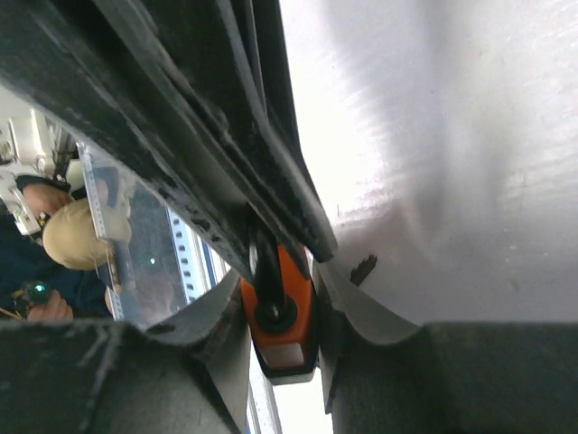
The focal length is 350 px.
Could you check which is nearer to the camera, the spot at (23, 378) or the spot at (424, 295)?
the spot at (23, 378)
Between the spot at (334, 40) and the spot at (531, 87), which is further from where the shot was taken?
the spot at (334, 40)
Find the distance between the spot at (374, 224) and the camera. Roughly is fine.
~128 mm
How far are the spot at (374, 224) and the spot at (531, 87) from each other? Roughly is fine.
~62 mm
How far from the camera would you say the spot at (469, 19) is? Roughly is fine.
~92 mm
